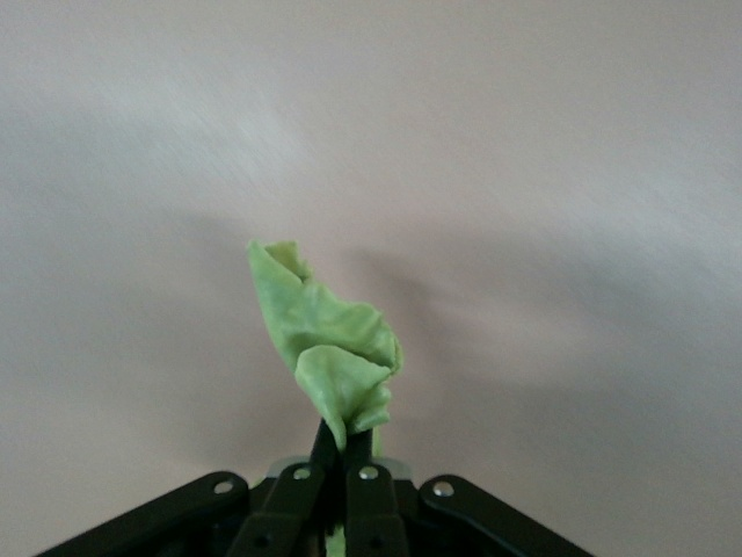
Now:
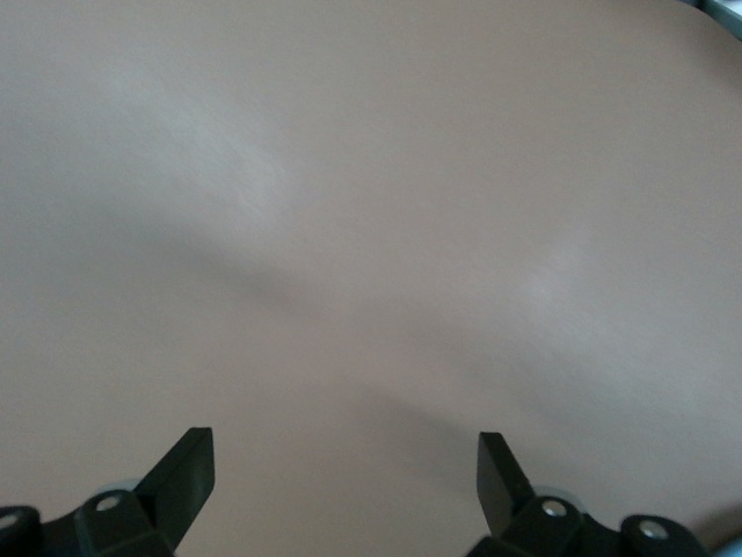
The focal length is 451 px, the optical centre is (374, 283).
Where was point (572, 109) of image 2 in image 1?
out of view
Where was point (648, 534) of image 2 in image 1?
on the gripper
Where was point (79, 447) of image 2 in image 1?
[123, 498]
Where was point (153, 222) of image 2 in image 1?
[127, 185]
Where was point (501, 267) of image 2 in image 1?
[641, 125]
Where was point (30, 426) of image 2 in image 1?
[57, 485]
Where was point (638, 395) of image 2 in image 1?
out of view
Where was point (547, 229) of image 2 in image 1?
[708, 44]
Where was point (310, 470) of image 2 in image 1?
[421, 469]
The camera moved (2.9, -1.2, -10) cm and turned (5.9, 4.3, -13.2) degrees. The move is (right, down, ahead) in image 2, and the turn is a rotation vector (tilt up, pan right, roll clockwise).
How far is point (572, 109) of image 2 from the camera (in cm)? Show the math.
Same point in image 1: out of view, so can't triangulate
Estimated depth: about 31.6 cm
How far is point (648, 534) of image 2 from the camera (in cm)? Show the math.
Same point in image 1: it moves with the camera, so can't triangulate
Estimated depth: about 9.3 cm
